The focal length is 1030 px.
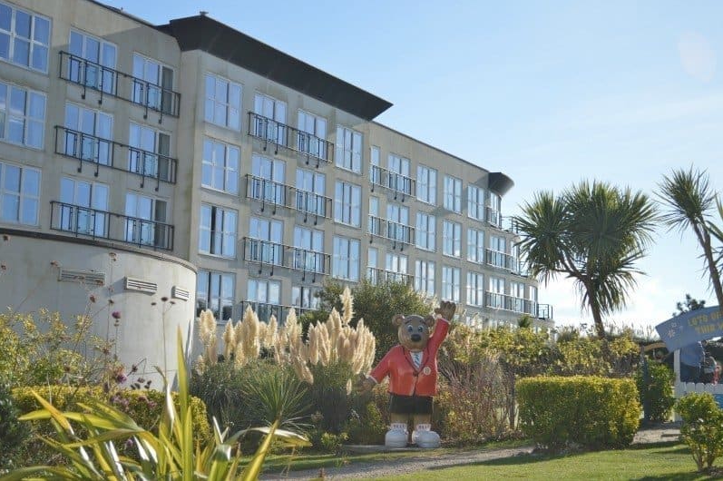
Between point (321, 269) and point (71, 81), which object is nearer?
point (71, 81)

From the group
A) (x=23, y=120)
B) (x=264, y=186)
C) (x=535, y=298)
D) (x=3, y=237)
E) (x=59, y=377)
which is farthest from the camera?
(x=535, y=298)

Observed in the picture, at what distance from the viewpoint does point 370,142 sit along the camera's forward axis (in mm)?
47406

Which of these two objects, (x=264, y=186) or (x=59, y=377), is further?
(x=264, y=186)

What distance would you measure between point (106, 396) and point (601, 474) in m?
5.97

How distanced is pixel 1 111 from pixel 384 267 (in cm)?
2130

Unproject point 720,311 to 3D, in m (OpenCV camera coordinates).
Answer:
(6.43, 1.27, 18.36)

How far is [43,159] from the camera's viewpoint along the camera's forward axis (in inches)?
1261

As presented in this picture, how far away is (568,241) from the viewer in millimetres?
36441

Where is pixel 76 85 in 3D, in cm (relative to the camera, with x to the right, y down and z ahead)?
(-919, -499, 3309)

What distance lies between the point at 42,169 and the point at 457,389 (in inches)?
746

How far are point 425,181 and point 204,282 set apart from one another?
19127 millimetres

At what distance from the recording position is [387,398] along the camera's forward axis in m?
18.9

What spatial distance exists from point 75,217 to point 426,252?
2304 centimetres

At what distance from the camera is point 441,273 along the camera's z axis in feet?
174

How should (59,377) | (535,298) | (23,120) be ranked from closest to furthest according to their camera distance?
(59,377) < (23,120) < (535,298)

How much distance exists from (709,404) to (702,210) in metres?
6.19

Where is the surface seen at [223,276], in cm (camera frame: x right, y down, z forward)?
(-501, 130, 3728)

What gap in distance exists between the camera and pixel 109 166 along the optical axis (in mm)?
34090

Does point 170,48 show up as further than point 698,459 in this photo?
Yes

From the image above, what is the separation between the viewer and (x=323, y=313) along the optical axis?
3319cm

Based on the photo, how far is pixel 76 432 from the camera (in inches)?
419

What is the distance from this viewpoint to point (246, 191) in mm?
38529
